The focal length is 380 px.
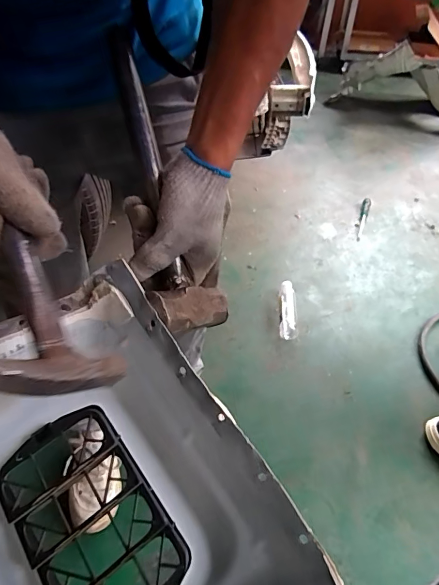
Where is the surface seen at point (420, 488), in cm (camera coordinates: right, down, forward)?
(45.0, 43.9, 86.0)

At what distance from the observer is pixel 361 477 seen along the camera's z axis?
847 mm

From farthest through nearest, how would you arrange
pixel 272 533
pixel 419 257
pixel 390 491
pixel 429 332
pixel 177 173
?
pixel 419 257 → pixel 429 332 → pixel 390 491 → pixel 177 173 → pixel 272 533

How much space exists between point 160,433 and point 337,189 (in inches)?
64.49

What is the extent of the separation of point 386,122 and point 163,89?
2.32 m

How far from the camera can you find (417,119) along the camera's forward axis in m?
2.46

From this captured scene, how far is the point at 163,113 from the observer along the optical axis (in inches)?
18.74

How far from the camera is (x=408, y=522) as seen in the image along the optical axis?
0.83 m

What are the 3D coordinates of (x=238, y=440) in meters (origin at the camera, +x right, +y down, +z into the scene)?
(0.014, 0.110, 0.287)

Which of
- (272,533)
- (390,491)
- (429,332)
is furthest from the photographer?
(429,332)

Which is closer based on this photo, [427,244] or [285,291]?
[285,291]

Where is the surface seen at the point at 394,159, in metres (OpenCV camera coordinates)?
(0.925, -0.700, 1.988)

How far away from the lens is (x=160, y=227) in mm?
342

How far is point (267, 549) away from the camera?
0.907 feet

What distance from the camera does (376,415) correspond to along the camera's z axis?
0.96 m

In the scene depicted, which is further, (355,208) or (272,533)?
(355,208)

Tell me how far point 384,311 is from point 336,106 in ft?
6.02

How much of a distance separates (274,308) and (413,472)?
54.2 cm

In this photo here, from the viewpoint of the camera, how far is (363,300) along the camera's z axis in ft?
4.05

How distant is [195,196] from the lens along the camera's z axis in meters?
0.34

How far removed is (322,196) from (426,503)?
123.1cm

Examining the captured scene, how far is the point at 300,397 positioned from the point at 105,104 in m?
0.81

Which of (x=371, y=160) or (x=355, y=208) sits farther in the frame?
(x=371, y=160)
